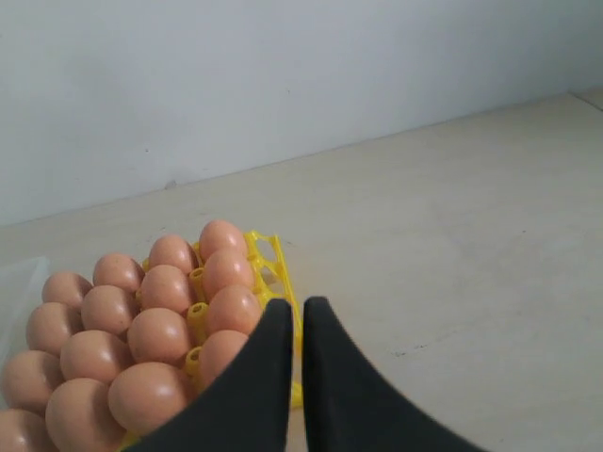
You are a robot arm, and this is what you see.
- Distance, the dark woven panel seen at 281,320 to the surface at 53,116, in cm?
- no dark woven panel in view
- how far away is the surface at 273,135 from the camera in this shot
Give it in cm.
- 66.4cm
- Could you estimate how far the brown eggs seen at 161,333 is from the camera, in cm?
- 33.1cm
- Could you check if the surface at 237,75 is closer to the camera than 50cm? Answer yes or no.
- no
